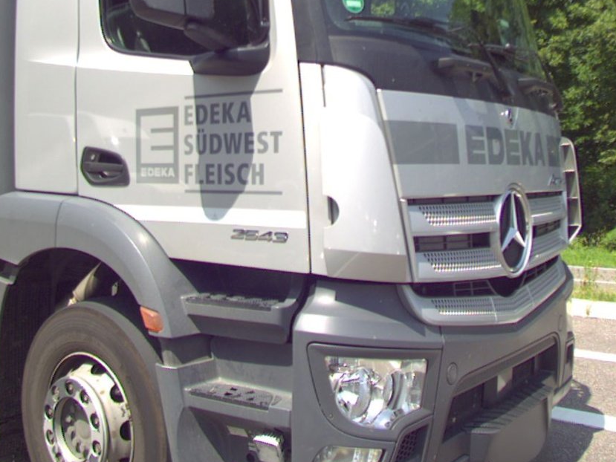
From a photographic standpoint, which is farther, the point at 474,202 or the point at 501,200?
the point at 501,200

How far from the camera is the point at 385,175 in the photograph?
235cm

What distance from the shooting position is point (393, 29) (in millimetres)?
2492

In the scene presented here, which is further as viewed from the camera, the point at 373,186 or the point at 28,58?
the point at 28,58

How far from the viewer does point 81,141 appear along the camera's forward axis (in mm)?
2971

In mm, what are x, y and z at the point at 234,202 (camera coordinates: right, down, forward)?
(-248, -95, 2480)

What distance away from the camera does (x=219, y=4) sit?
4.31m

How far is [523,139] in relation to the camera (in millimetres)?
2999

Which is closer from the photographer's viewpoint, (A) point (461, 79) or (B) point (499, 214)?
(A) point (461, 79)

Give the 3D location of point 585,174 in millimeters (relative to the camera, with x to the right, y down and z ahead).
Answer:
(1370, -274, 3772)

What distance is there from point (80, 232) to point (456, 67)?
155 centimetres

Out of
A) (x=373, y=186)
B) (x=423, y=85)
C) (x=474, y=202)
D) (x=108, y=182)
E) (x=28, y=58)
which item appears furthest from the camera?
(x=28, y=58)

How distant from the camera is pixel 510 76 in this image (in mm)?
3023

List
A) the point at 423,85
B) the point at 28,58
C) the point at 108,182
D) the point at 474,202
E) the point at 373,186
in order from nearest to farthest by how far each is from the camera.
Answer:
the point at 373,186 → the point at 423,85 → the point at 474,202 → the point at 108,182 → the point at 28,58

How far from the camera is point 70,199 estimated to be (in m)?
2.99

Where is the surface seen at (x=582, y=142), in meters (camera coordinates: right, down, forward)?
(1.42, -0.45, 3.94)

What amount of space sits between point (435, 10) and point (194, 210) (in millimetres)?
1098

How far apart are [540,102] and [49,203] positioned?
2.17m

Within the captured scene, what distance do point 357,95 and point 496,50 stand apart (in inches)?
32.7

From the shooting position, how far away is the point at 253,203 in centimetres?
241

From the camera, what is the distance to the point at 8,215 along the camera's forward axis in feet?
10.5

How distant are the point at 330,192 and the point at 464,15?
878 mm

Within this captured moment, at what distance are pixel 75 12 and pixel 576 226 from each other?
2.54 m
